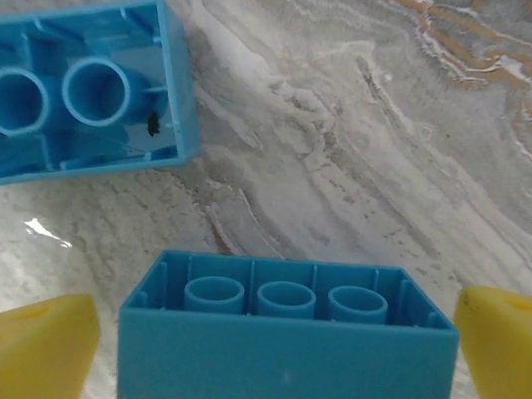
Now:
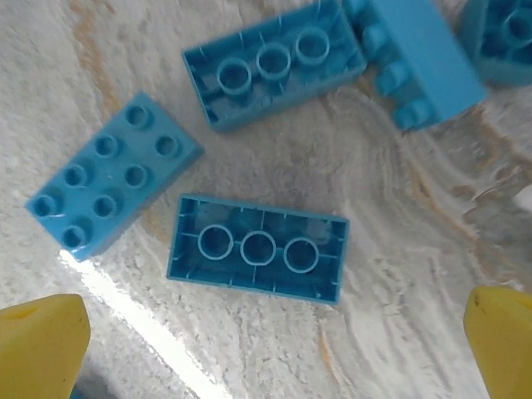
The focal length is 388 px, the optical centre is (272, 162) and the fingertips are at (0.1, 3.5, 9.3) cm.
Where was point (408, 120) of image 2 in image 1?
out of view
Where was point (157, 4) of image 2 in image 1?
out of view
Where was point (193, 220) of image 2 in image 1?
out of view
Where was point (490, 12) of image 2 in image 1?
out of view
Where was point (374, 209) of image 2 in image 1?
[245, 0]
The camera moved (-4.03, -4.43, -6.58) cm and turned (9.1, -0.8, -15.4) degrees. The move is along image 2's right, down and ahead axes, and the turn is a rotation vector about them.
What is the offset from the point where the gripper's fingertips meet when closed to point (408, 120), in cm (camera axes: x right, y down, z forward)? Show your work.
In image 1: out of view, so can't triangulate
Depth ≈ 15.0 cm
Right of the camera = (x - centre x) · depth / focal length = (408 - 272) · 15.0 / 388 = 5.3 cm
Down from the camera = (y - centre y) · depth / focal length = (120 - 162) · 15.0 / 388 = -1.6 cm
From the fingertips = (right, down, depth) - fingertips = (5.3, -1.6, 15.0) - (0.1, 3.5, 9.3) = (5.2, -5.1, 5.7) cm
Between the fingers? no
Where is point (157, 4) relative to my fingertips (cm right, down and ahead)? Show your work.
In image 1: out of view, so can't triangulate
Depth ≈ 17.0 cm
Right of the camera = (x - centre x) · depth / focal length = (157 - 272) · 17.0 / 388 = -5.0 cm
Down from the camera = (y - centre y) · depth / focal length = (4 - 162) · 17.0 / 388 = -6.9 cm
From the fingertips = (right, down, depth) - fingertips = (-5.0, -6.9, 17.0) - (0.1, 3.5, 9.3) = (-5.1, -10.4, 7.7) cm
Between the fingers? no
